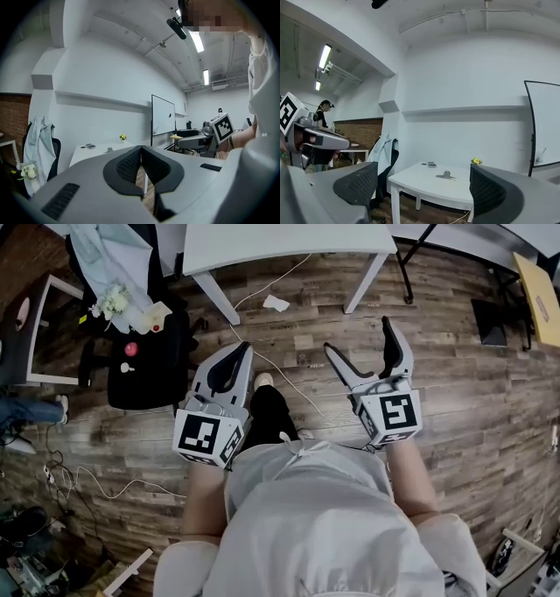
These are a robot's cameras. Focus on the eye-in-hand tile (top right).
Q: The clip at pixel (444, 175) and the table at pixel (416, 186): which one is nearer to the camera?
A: the table
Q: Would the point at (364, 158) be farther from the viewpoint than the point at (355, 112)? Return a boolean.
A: false
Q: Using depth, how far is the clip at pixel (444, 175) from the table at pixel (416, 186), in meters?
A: ~0.27 m
